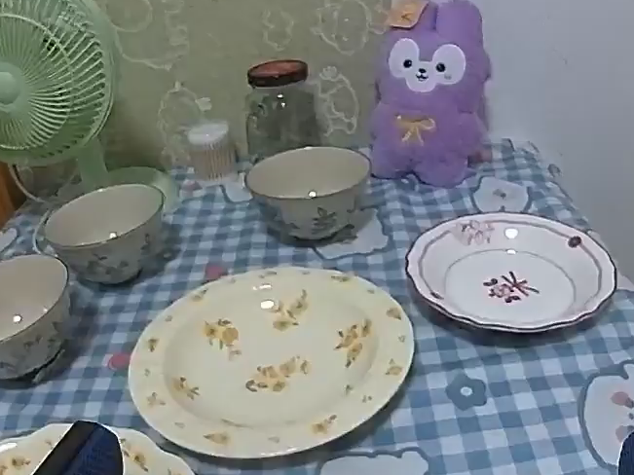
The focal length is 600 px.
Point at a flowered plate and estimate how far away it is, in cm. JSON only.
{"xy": [506, 272], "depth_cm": 52.8}
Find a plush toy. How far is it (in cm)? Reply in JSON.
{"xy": [425, 123], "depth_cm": 66.5}
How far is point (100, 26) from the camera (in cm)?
50.3
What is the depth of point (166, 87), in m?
0.733
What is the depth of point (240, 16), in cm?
69.5
